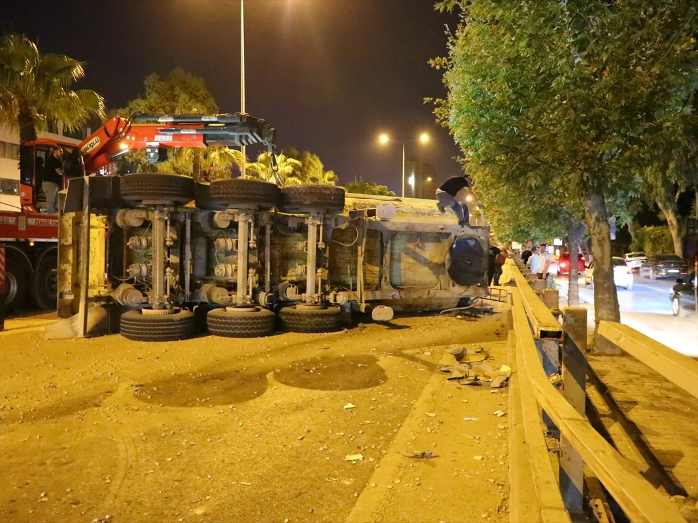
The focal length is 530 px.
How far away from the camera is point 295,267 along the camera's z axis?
10.0 meters

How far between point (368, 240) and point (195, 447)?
6.88 meters

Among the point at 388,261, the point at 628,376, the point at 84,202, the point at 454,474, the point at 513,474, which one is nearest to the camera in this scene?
the point at 513,474

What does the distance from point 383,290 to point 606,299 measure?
4215 mm

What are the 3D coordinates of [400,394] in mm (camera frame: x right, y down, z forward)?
(584, 1524, 6072)

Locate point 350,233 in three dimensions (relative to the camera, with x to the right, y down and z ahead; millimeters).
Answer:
(39, -557, 10649)

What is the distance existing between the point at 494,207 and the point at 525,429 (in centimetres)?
891

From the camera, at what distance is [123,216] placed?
876 cm

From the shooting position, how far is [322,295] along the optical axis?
9.69 metres

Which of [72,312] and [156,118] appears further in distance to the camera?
[156,118]

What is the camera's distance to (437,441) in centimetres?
453

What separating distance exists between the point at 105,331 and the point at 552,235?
13.5 metres

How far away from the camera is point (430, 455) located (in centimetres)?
426

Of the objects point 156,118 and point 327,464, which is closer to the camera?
point 327,464

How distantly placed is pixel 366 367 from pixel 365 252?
399 centimetres

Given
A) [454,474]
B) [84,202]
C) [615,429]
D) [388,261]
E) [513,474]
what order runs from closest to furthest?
[513,474]
[454,474]
[615,429]
[84,202]
[388,261]

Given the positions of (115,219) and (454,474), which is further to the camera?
(115,219)

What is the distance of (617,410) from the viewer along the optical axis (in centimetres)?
550

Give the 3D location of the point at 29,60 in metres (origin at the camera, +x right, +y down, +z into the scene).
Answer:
(-10.85, -6.83, 17.98)

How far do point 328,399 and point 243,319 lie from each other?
3.30m

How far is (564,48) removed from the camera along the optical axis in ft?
22.4

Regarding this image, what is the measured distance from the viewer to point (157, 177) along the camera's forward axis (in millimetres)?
8350

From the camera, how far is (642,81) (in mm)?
6422
